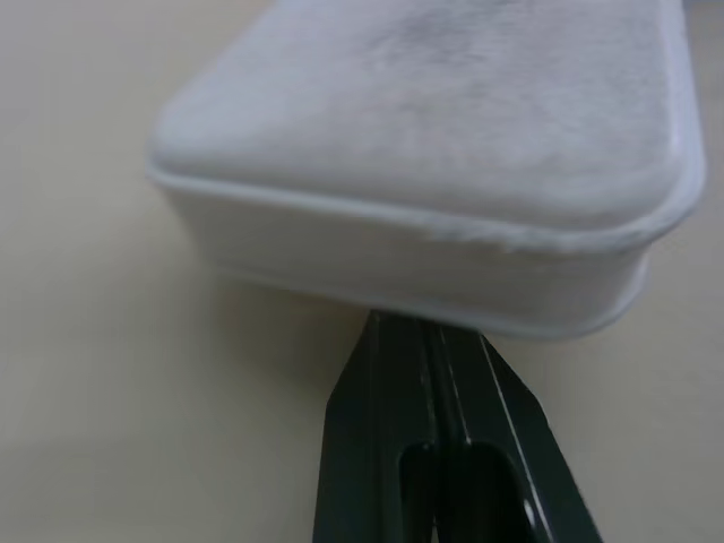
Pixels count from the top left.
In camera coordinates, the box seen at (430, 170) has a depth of 2 inches.
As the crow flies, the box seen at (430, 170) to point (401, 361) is 1 inch.
